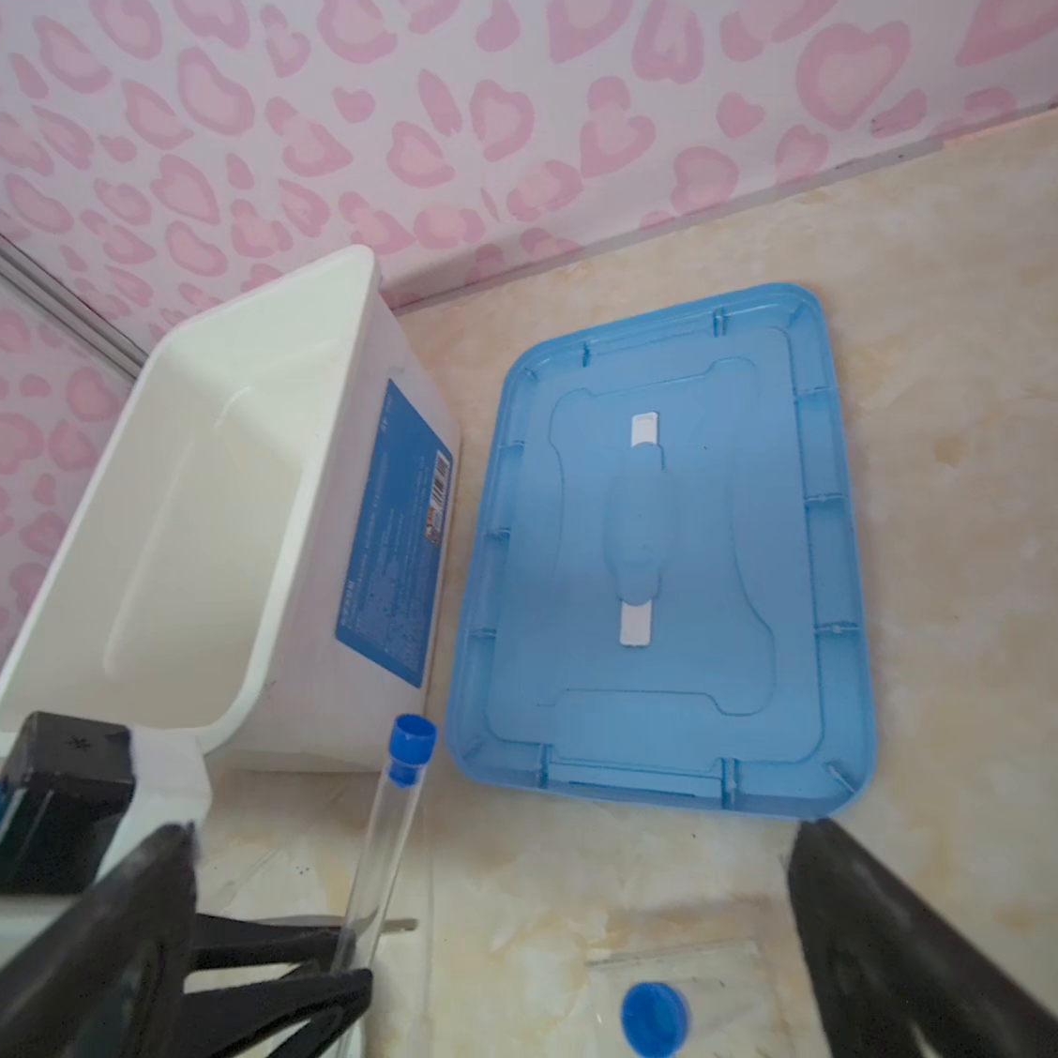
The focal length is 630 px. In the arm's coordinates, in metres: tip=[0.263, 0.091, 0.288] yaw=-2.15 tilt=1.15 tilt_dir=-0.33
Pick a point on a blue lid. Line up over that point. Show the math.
Blue lid: pixel (660, 672)
Where the gripper would land: (771, 934)
Offset right in the picture ≈ -0.030 m
Offset up in the picture ≈ 0.121 m
Picture right, in the arm's axes = (cos(yaw), sin(yaw)) = (cos(-2.15), sin(-2.15)) = (-0.547, -0.837)
Picture up, in the arm's axes = (-sin(yaw), cos(yaw)) = (0.837, -0.547)
Move = offset right × picture right + offset up × picture up = -0.030 × (-0.547, -0.837) + 0.121 × (0.837, -0.547) = (0.118, -0.041) m
Target = tip + move = (0.263, 0.091) + (0.118, -0.041) = (0.381, 0.050) m
Distance to move = √(0.118² + (-0.041)²) = 0.125 m
Lined up before the move (within 0.02 m)? 0.125 ≥ 0.02, so no
